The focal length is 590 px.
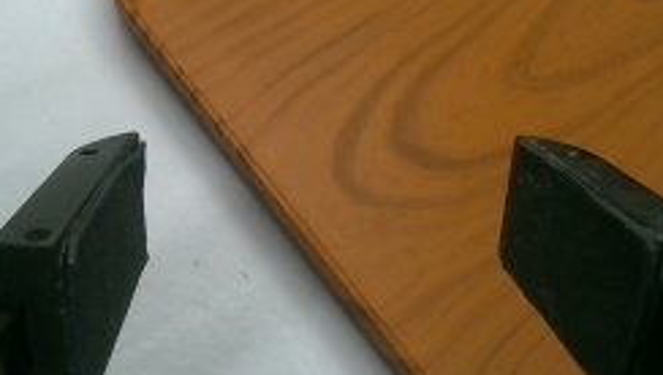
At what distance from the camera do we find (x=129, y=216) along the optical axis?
0.091m

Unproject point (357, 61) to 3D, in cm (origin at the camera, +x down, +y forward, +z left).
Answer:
(-4.6, 21.3, -0.9)

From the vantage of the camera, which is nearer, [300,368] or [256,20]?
[300,368]

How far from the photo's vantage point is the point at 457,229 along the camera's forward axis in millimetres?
193

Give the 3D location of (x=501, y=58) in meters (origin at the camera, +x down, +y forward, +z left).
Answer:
(-0.051, 0.239, -0.066)

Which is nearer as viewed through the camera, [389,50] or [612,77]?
[389,50]

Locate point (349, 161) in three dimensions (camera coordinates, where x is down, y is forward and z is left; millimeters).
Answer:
(-8, 192, -5)

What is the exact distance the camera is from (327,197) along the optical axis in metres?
0.183

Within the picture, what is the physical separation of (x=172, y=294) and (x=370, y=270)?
5.8 cm

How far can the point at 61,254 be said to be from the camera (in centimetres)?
6.8

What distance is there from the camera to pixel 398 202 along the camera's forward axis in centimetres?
19.0

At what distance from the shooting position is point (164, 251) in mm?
160

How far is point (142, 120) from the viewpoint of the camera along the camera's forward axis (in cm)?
17.6

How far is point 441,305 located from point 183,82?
0.102 m

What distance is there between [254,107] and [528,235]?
11.1 cm

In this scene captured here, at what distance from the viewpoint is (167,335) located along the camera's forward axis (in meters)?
0.150

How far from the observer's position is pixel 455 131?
21.3 centimetres

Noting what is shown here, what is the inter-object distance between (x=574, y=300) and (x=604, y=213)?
14 mm

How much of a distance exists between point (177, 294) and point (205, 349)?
0.053ft

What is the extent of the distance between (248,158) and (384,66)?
0.073 metres

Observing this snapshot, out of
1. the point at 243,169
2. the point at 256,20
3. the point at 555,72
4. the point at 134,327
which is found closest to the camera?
the point at 134,327

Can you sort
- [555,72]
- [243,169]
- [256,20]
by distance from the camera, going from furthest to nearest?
[555,72] → [256,20] → [243,169]

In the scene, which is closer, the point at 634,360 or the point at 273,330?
the point at 634,360
